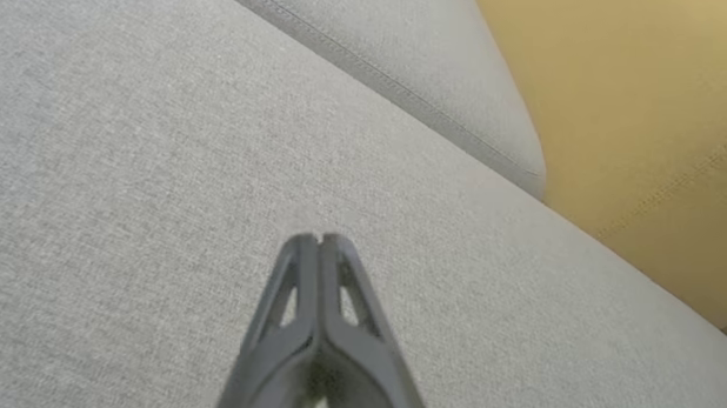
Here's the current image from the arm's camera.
<question>Distance of the spot at (37, 62) from the lens?</question>
<answer>22.8 cm</answer>
<question>is the spot at (306, 211) nearer to camera compared to the spot at (433, 255)
Yes or no?</question>
<answer>Yes</answer>
<question>Camera distance of the spot at (613, 293)?</question>
<answer>46.9 cm</answer>
<question>For this image, determine the depth of the spot at (585, 154).</question>
<answer>79.4 cm</answer>
<question>From the camera's point of view, is the spot at (194, 389) or the spot at (577, 360) farther away?</question>
<answer>The spot at (577, 360)</answer>
<question>How far is the spot at (306, 211) to the spot at (577, 360)?</question>
<answer>18.9 cm</answer>
<question>Find the distance between the spot at (37, 62) and the spot at (194, 389).</question>
<answer>15.1 cm</answer>
